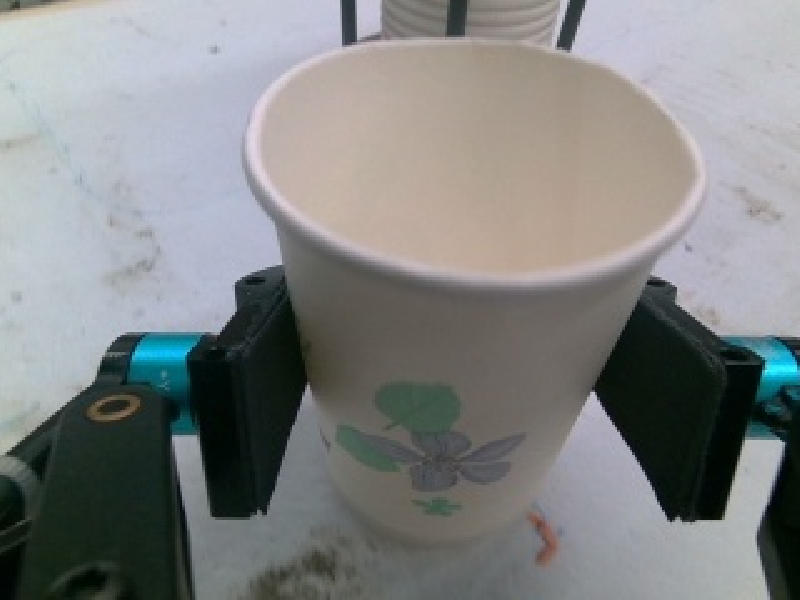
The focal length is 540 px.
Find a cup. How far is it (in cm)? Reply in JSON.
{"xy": [476, 176], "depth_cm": 10.2}
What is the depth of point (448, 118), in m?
0.10
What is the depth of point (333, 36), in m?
0.30
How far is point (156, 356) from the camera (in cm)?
7.6
